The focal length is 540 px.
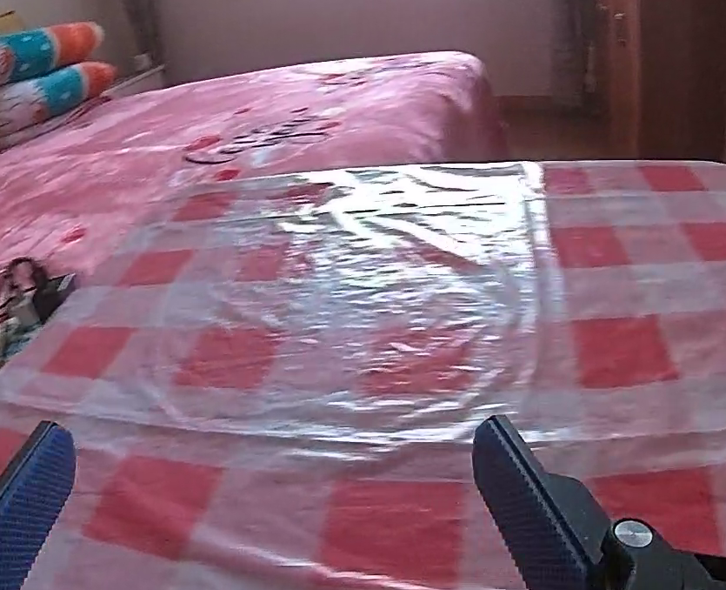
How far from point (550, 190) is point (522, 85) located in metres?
2.29

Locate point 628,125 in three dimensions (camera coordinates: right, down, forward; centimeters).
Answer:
(89.0, -53.6, 154.8)

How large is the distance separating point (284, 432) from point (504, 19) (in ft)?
8.31

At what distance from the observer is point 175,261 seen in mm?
425

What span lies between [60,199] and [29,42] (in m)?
1.23

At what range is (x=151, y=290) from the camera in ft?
1.28

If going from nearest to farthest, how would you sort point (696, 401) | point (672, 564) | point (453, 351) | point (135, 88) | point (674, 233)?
point (672, 564), point (696, 401), point (453, 351), point (674, 233), point (135, 88)

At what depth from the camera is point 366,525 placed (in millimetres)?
206

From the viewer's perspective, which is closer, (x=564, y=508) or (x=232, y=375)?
(x=564, y=508)

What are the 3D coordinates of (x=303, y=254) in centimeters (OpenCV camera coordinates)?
(-4.5, -3.1, 40.2)

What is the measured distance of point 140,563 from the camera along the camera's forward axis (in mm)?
195

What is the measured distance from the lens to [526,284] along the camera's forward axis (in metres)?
0.33

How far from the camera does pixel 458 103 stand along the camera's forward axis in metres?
1.16

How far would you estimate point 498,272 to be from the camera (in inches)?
13.54

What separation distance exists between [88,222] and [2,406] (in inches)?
23.86

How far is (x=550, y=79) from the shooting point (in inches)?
92.98

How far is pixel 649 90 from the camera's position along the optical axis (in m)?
1.32

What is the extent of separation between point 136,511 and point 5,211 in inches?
41.10

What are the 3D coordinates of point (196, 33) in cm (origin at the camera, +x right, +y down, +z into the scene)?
(-89.7, -148.1, 266.2)

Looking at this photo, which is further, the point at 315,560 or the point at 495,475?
the point at 315,560

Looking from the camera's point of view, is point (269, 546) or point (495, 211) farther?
point (495, 211)

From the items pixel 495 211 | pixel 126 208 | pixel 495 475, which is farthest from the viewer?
pixel 126 208

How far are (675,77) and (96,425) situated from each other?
162.2cm
